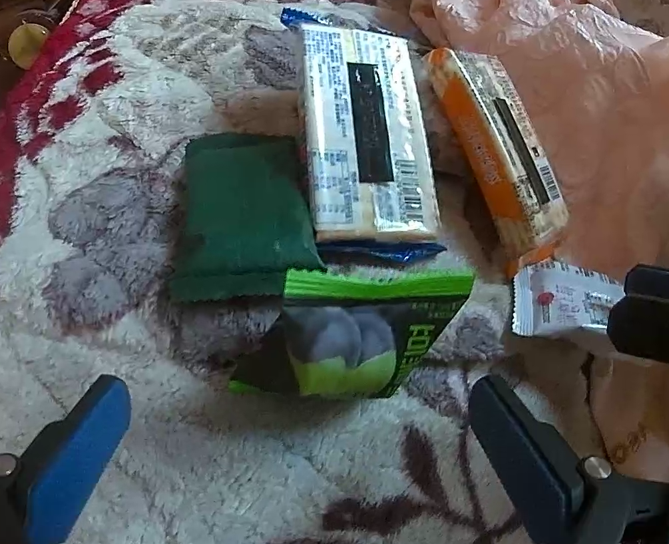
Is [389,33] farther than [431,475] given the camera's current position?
Yes

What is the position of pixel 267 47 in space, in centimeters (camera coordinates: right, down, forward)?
(-4.1, -14.6, 23.5)

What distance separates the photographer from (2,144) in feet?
0.563

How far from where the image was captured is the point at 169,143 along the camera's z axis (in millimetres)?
182

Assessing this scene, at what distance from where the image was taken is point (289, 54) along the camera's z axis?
23.5 centimetres

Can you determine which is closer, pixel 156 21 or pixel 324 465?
pixel 324 465

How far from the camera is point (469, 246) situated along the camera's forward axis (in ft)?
0.635

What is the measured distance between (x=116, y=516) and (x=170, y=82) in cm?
21.6

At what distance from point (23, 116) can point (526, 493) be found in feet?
0.945

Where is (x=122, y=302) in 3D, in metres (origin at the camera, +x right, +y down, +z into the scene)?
(-0.074, 0.011, 0.130)

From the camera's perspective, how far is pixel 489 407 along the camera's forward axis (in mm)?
99

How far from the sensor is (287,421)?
134 mm

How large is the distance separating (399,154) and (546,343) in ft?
0.377

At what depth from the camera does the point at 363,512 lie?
0.408 ft

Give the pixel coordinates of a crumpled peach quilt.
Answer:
(658, 135)

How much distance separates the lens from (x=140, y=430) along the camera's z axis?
12.0cm

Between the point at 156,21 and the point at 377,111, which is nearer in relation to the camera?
the point at 377,111

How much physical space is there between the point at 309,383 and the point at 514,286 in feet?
0.392
